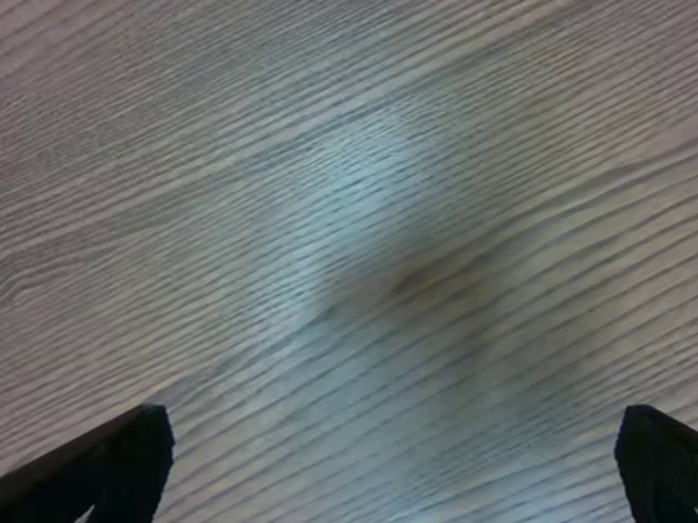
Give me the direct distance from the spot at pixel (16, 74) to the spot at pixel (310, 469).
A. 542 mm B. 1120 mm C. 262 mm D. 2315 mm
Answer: C
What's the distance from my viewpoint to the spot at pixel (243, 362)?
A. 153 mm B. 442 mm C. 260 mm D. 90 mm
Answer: C
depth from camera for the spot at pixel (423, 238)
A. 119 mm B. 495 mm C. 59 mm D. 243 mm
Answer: D
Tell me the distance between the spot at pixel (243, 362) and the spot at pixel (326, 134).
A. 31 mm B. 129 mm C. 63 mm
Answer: B
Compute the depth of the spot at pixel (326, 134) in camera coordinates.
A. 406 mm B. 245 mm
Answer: B
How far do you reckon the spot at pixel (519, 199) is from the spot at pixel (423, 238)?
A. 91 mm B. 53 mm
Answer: B
